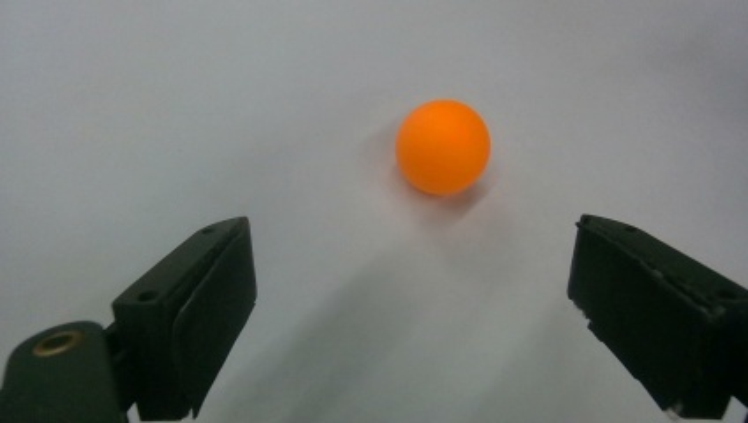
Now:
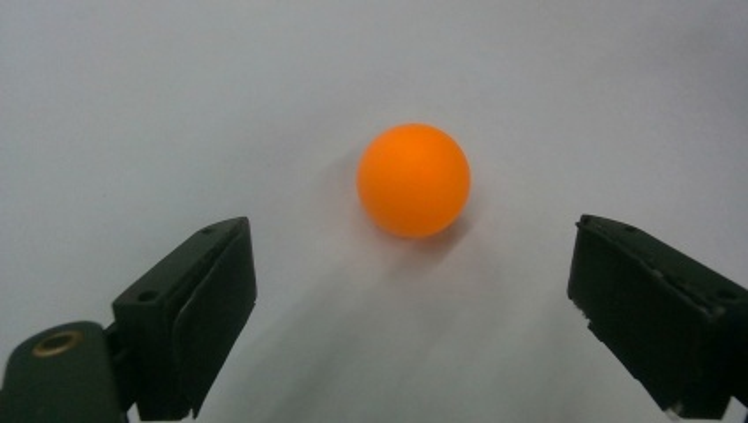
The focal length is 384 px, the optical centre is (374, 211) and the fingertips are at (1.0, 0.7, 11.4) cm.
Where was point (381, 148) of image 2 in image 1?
[418, 118]
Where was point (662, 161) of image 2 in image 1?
[656, 153]
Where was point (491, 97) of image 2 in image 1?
[506, 89]
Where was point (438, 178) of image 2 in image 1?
[465, 142]
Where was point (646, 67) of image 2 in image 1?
[645, 72]
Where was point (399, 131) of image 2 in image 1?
[433, 105]
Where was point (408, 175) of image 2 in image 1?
[441, 139]
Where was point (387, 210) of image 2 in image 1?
[420, 170]
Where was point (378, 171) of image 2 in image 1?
[415, 136]
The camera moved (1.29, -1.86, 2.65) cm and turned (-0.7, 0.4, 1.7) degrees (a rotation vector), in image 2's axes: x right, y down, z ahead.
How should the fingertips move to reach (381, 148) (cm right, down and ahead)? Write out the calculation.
Same point in image 1: (418, 118)
Lens distortion: small
With the camera's turn undone = (418, 118) rotated by (0.7, -0.4, -1.7) degrees = (413, 112)
Parallax in y = 112 - 148 = -36 px
Pixels from centre = 112 - 211 = -99 px
Depth = (focal length * move down - pixels from centre * move ahead) / parallax = (384 * (-1.86) - (-99) * 2.65) / (-36) = (-714.24 - (-262.35)) / (-36) = -451.89 / (-36) = 12.6 cm
Right of the camera = (x - centre x) * depth / focal length = (381 - 374) * 12.6 / 384 = 0.2 cm
Down from the camera = (y - centre y) * depth / focal length = (148 - 211) * 12.6 / 384 = -2.1 cm
From the fingertips = (right, down, depth) - fingertips = (0.2, -2.1, 12.6) - (1.0, 0.7, 11.4) = (-0.8, -2.8, 1.2) cm
Between the fingers? no
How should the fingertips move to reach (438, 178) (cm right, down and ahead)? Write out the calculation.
Same point in image 1: (465, 142)
Lens distortion: small
With the camera's turn undone = (465, 142) rotated by (0.7, -0.4, -1.7) degrees = (460, 135)
Parallax in y = 135 - 178 = -43 px
Pixels from centre = 135 - 211 = -76 px
Depth = (focal length * move down - pixels from centre * move ahead) / parallax = (384 * (-1.86) - (-76) * 2.65) / (-43) = (-714.24 - (-201.4)) / (-43) = -512.84 / (-43) = 11.9 cm
Right of the camera = (x - centre x) * depth / focal length = (438 - 374) * 11.9 / 384 = 2.0 cm
Down from the camera = (y - centre y) * depth / focal length = (178 - 211) * 11.9 / 384 = -1.0 cm
From the fingertips = (right, down, depth) - fingertips = (2.0, -1.0, 11.9) - (1.0, 0.7, 11.4) = (1.0, -1.7, 0.5) cm
Between the fingers? maybe
